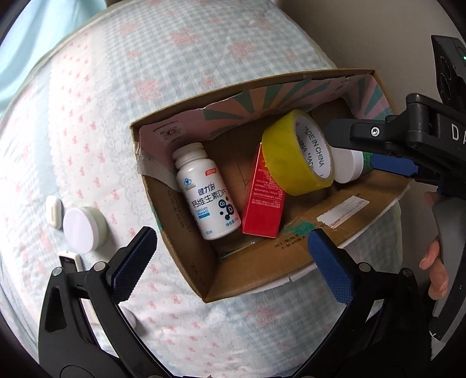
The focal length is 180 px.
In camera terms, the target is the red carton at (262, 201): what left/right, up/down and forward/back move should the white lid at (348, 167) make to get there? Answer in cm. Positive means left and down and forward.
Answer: +11.3, +3.9, +0.2
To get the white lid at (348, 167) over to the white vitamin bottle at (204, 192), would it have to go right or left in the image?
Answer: left
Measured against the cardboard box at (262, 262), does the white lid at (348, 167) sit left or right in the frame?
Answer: right
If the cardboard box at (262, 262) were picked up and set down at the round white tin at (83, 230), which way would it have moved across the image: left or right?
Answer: left
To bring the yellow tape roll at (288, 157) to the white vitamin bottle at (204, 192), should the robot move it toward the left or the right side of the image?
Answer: left
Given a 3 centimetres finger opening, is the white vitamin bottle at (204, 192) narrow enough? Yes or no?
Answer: no
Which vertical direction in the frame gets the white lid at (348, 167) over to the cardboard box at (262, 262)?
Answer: down
